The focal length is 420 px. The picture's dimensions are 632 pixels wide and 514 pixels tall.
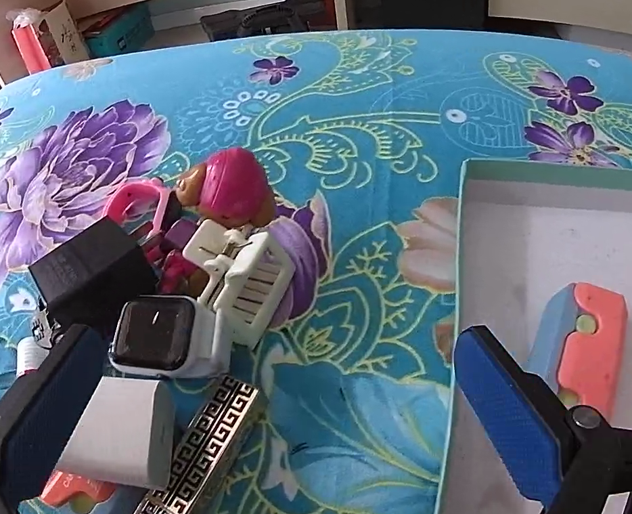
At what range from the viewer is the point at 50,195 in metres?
0.27

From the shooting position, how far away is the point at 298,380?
0.18 m

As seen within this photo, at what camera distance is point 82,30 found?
1219mm

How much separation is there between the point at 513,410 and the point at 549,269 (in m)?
0.13

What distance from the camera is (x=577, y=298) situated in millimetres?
156

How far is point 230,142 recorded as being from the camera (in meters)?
0.28

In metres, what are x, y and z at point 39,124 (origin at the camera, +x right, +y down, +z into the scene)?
(-0.286, -0.132, 0.345)

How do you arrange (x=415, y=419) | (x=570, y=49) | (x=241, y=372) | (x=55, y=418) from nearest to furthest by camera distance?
(x=55, y=418), (x=415, y=419), (x=241, y=372), (x=570, y=49)

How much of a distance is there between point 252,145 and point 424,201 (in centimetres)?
12.2

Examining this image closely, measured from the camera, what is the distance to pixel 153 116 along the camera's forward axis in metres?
0.31

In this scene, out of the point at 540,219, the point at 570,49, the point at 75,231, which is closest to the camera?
the point at 540,219

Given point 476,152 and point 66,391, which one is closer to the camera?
point 66,391

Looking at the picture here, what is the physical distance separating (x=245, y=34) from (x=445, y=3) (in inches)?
23.62

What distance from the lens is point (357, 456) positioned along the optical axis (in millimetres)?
153

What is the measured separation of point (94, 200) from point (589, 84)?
403mm

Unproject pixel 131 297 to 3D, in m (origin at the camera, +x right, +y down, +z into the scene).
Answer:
(-0.082, 0.020, 0.173)

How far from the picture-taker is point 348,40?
341 millimetres

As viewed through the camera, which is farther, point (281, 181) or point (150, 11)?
point (150, 11)

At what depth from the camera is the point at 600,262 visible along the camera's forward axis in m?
0.18

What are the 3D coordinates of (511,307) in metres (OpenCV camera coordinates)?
(0.093, 0.026, 0.182)

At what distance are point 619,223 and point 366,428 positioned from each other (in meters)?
0.18

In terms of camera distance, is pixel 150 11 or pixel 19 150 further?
pixel 150 11

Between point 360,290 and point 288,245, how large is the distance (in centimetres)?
4.9
